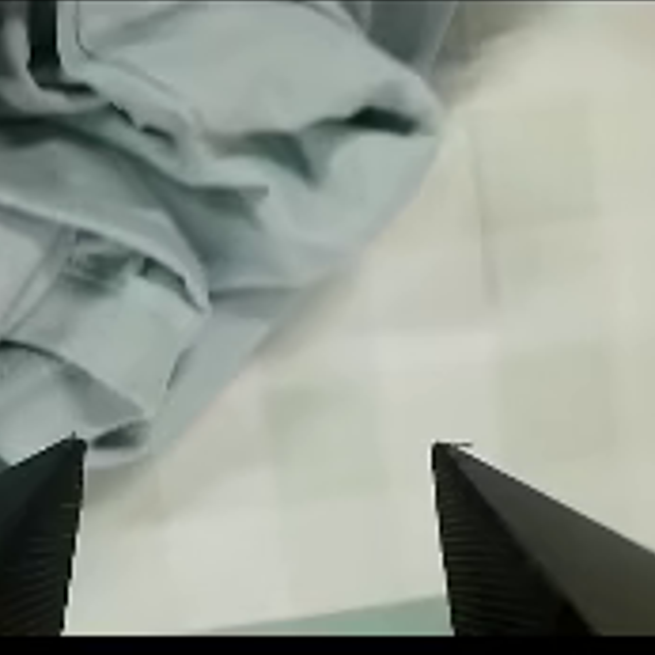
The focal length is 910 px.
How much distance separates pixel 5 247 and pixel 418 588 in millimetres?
177

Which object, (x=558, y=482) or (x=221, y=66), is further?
(x=558, y=482)

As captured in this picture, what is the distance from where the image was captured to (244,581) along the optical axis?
310 mm

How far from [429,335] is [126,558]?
128mm

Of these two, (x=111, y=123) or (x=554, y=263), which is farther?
(x=554, y=263)

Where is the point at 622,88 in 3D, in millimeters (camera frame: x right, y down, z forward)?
(93, -75, 293)

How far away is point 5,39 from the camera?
0.725ft

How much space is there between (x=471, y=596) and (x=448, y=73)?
0.218m

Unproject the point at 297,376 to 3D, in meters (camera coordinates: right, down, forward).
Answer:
(-0.010, 0.016, 0.302)

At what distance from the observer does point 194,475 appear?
0.305 meters

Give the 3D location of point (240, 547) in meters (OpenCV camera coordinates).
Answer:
(-0.030, 0.075, 0.308)

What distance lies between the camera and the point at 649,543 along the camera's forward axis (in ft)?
1.024

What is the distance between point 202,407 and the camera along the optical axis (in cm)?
30.1

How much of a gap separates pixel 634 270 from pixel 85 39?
0.606 feet

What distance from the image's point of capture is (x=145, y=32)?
8.98 inches

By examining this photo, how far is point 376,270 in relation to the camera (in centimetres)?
29.9

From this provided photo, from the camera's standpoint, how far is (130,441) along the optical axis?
0.899 ft

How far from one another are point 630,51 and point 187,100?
0.148 m

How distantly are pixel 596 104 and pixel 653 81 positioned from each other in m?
0.019

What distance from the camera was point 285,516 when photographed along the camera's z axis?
12.12 inches
